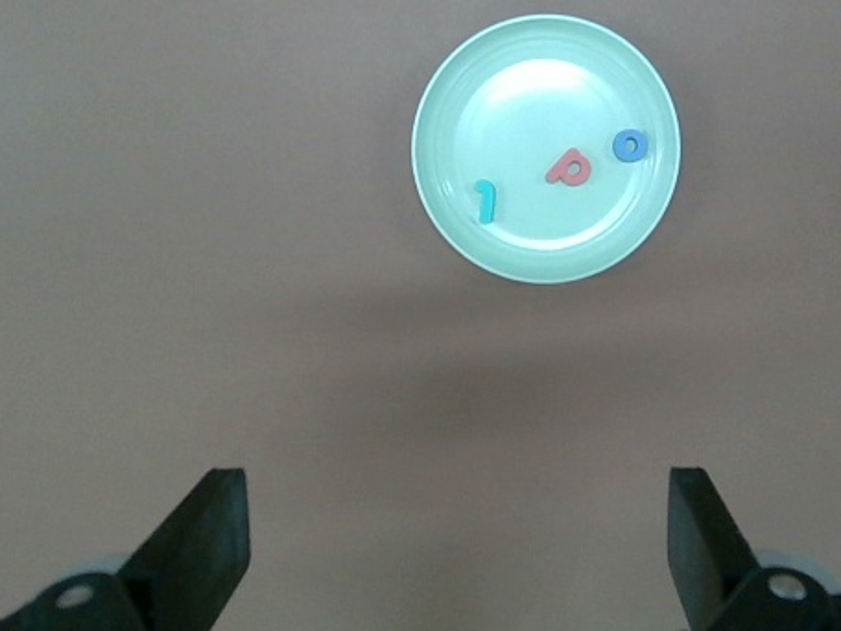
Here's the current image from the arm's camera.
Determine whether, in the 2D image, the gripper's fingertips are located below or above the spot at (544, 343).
below
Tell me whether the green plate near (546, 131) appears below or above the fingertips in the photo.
above
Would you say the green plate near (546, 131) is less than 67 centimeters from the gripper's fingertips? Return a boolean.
true
